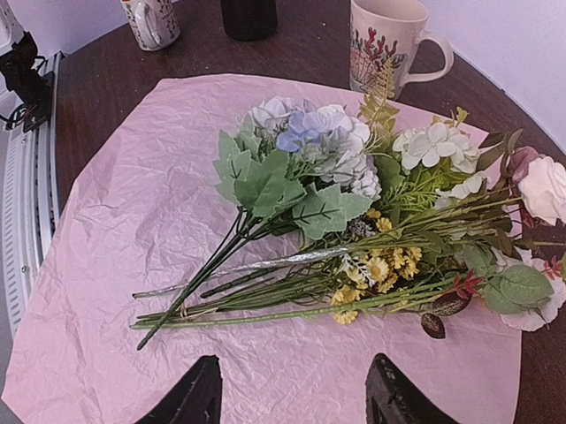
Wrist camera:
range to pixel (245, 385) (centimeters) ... 22.8
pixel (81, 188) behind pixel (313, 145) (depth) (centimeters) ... 11.0
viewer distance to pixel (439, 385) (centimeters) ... 22.0
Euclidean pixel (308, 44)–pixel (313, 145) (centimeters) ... 33.8
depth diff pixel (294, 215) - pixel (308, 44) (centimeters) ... -20.7
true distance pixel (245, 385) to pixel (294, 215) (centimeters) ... 15.5
